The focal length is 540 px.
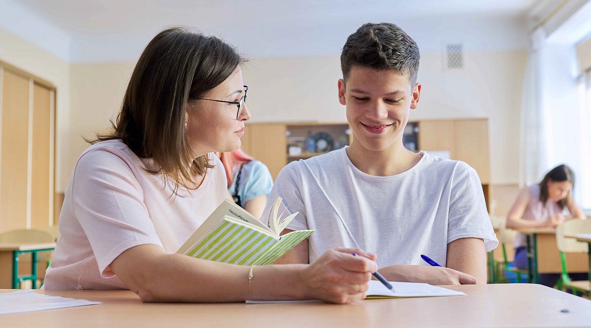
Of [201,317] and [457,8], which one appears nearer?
[201,317]

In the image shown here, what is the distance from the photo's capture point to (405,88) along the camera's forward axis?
5.01 feet

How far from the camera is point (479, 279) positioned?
136cm

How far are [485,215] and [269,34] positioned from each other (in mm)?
6607

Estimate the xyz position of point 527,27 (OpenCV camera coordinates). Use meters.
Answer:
(3.21, -1.89, 7.41)

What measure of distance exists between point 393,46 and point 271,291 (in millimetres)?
855

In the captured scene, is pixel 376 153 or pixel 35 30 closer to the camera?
pixel 376 153

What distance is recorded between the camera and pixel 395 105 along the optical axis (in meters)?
1.52

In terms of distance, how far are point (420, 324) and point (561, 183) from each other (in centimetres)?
492

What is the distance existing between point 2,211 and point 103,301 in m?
6.06

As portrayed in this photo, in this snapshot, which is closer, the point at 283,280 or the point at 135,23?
the point at 283,280

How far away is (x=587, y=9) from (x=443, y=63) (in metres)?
1.99

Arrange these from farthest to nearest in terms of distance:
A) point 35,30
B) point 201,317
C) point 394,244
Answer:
1. point 35,30
2. point 394,244
3. point 201,317

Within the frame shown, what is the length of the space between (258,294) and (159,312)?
6.8 inches

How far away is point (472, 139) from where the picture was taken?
716cm

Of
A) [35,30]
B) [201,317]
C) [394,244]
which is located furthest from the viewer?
[35,30]

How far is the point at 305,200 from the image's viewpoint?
1.57 m

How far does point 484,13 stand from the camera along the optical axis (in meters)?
7.21

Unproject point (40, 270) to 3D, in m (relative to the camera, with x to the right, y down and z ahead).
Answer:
(-2.66, 1.11, 5.60)

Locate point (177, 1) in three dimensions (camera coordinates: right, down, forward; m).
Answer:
(-1.48, -2.02, 6.68)

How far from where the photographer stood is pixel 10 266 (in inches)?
147

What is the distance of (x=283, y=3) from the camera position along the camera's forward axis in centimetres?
685

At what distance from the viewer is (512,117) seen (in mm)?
7438
